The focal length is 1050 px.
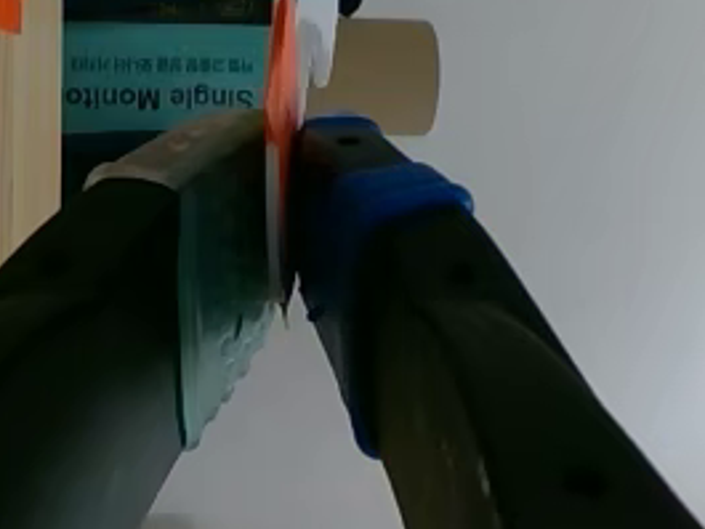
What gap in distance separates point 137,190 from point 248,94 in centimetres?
52.8

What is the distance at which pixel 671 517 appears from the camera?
6.6 cm

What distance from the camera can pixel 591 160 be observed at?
51.11 inches

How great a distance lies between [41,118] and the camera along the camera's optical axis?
50.7 centimetres

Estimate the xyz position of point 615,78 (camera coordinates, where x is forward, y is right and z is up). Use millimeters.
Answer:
(1193, 308, 217)

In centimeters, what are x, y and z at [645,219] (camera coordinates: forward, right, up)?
(137.9, 38.9, 6.1)

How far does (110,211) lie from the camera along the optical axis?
9.8 cm

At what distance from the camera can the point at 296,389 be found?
5.709 feet

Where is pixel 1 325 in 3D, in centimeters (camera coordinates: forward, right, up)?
(8.2, -2.7, -0.5)

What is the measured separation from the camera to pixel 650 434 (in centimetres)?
178.7

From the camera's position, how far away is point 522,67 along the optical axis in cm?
118.9

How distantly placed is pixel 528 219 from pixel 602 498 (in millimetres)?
1344

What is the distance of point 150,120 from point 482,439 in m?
0.564

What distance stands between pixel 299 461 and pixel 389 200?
1846 mm

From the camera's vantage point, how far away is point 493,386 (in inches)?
3.05

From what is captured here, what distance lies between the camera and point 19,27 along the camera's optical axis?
1.566 feet
